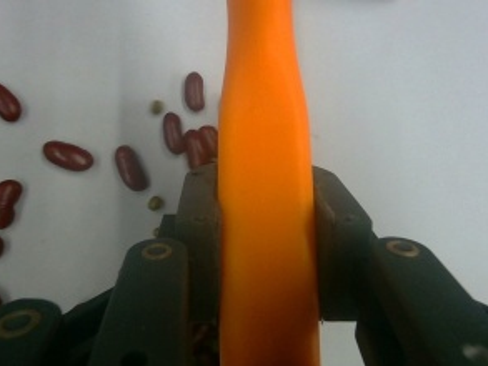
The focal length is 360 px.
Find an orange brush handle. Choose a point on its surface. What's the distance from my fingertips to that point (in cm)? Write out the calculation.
Where the fingertips would meet: pixel (259, 220), depth ≈ 11.2 cm
Orange brush handle: pixel (268, 311), depth ≈ 6.6 cm
Ahead = object depth - fingertip depth = 6.6 - 11.2 = -4.6 cm
Right of the fingertips ≈ -0.2 cm
Down from the fingertips ≈ 1.4 cm
Total distance = √(ahead² + right² + down²) = √((-4.6)² + (-0.2)² + 1.4²) = 4.8 cm
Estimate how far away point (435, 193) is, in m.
0.190
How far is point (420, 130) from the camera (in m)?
0.191
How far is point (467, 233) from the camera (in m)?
0.196
